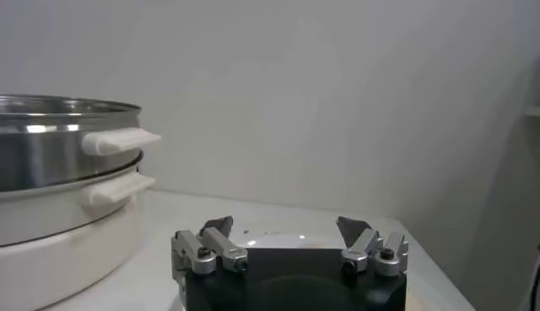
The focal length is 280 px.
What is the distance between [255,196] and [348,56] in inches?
14.68

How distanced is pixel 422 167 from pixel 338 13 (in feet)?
1.20

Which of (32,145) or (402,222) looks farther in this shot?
(402,222)

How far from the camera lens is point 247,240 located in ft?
1.62

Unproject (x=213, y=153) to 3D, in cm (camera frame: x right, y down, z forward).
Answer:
(-14.1, -0.8, 65.0)

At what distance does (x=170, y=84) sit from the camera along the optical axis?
0.63 m

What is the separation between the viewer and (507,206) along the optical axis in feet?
1.95

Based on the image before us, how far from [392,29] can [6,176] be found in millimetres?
620

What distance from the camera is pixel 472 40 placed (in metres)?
0.53

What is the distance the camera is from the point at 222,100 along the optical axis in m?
0.62

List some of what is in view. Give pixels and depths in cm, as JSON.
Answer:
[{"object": "steamer", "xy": [59, 177], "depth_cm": 27.6}]

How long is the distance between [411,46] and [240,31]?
35.0 cm

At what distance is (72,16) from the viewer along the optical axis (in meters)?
0.62

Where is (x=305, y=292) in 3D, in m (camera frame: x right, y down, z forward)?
(0.015, 0.063, 0.129)

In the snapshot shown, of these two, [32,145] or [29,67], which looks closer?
[32,145]

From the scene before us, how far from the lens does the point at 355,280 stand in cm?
13.8

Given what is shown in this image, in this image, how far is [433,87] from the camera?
55.6cm

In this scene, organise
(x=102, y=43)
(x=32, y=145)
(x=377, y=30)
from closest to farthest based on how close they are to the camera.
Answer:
(x=32, y=145), (x=377, y=30), (x=102, y=43)
